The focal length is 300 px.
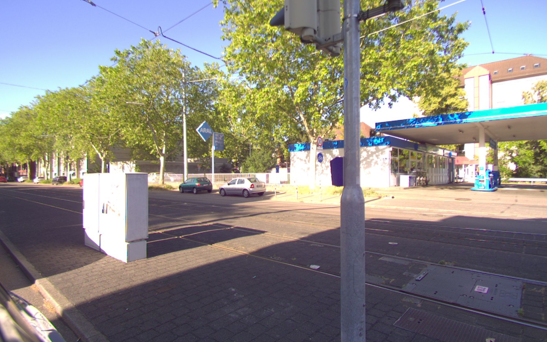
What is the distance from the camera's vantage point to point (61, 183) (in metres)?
55.2

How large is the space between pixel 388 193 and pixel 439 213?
8079 mm

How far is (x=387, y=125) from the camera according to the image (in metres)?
22.6

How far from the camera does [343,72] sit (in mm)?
1922

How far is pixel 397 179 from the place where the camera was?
943 inches

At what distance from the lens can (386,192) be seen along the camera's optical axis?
20575mm

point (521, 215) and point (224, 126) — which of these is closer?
point (521, 215)

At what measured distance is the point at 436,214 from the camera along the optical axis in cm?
1120

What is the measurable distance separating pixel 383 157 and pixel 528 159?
2971 cm

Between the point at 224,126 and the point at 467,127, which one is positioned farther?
the point at 224,126

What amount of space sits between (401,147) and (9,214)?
2486 cm

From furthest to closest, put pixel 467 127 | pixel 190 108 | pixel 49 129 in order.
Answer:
1. pixel 49 129
2. pixel 190 108
3. pixel 467 127

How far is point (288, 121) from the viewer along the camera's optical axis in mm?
25455

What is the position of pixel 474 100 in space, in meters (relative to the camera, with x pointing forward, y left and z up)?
(49.70, -33.52, 11.37)

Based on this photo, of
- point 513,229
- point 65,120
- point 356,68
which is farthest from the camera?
point 65,120

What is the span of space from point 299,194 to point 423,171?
40.8ft

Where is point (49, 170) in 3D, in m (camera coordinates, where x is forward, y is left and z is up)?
(79.11, 59.52, 0.08)

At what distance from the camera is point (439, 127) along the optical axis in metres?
21.8

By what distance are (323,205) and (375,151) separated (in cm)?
1056

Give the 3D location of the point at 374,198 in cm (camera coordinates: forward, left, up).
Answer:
(1790, -608, -158)

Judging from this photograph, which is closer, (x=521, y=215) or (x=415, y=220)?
(x=415, y=220)

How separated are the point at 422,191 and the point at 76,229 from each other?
20.0 m

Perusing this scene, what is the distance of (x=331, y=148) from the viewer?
25967 millimetres
